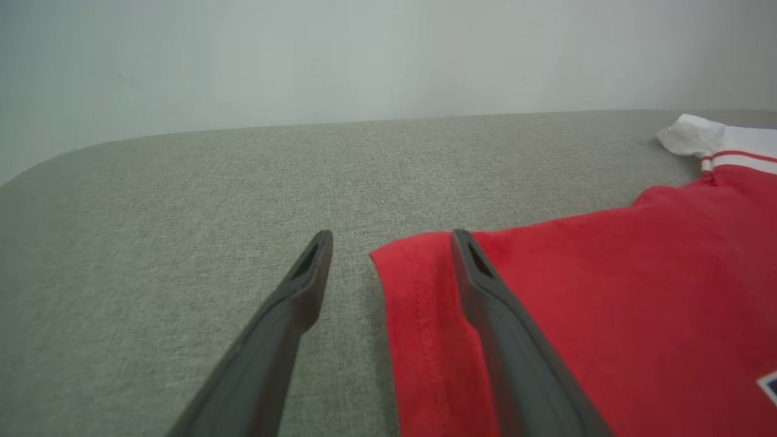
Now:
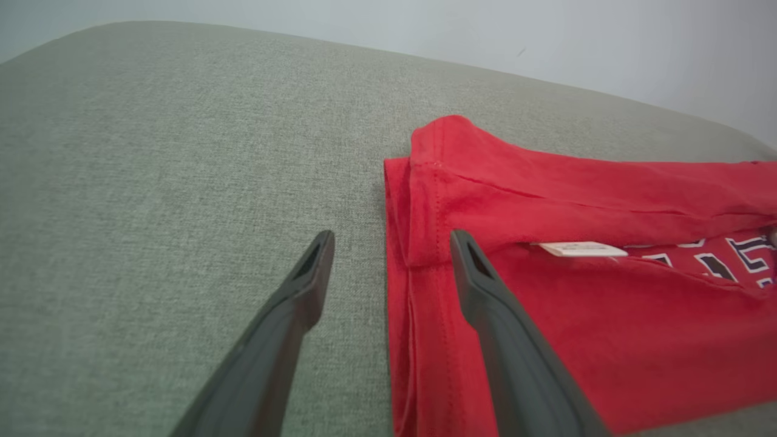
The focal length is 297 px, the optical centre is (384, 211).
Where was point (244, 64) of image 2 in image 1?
[187, 226]
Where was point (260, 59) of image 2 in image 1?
[210, 208]
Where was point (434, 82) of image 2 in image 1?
[452, 184]
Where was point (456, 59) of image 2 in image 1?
[456, 102]
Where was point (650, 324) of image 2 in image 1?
out of view
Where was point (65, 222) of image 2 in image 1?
out of view
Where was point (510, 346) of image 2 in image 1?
on the gripper
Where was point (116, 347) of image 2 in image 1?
out of view
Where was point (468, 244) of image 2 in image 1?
on the gripper
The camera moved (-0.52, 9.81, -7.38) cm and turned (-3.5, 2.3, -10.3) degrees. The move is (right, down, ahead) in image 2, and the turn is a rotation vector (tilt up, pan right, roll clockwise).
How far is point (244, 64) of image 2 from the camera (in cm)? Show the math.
Same point in image 1: (187, 226)
Lens distortion: small
With the camera's turn undone = (187, 226) rotated by (3.5, -2.3, 10.3) degrees = (171, 170)
Shift in y = 170 - 64 = 106 px
Pixels from centre = 170 - 211 = -41 px
Depth = (focal length · move down - pixels from centre · move ahead) / shift = (297 · 9.81 - (-41) · (-7.38)) / 106 = (2913.57 - 302.58) / 106 = 2610.99 / 106 = 24.6 cm
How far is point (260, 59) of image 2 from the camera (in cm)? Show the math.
Same point in image 1: (210, 208)
Lens distortion: small
With the camera's turn undone = (210, 208) rotated by (3.5, -2.3, 10.3) degrees = (198, 156)
Shift in y = 156 - 59 = 97 px
Pixels from centre = 156 - 211 = -55 px
Depth = (focal length · move down - pixels from centre · move ahead) / shift = (297 · 9.81 - (-55) · (-7.38)) / 97 = (2913.57 - 405.9) / 97 = 2507.67 / 97 = 25.9 cm
